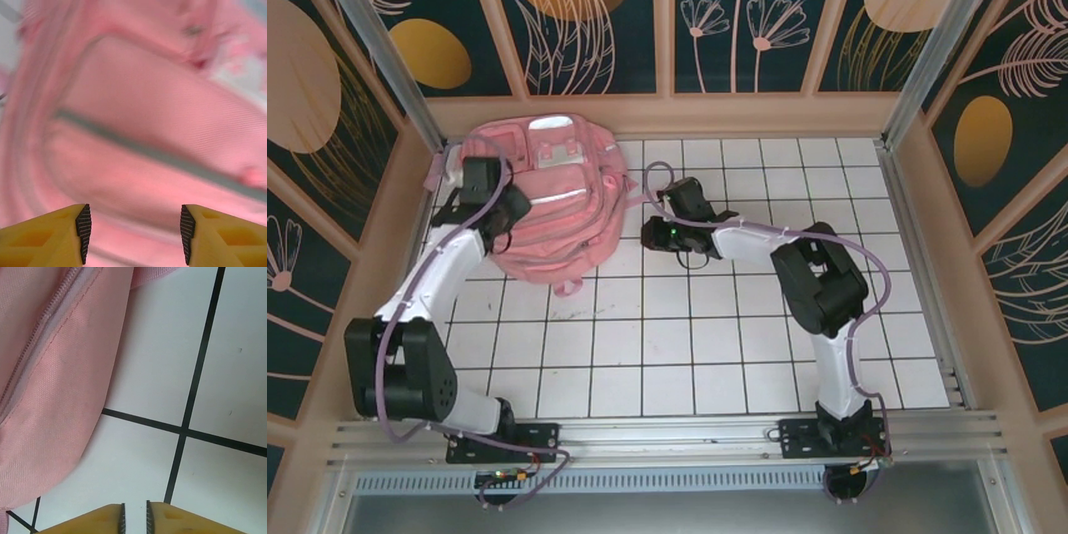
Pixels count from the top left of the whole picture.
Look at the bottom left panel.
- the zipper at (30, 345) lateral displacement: 52 millimetres left
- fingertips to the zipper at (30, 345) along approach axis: 65 millimetres
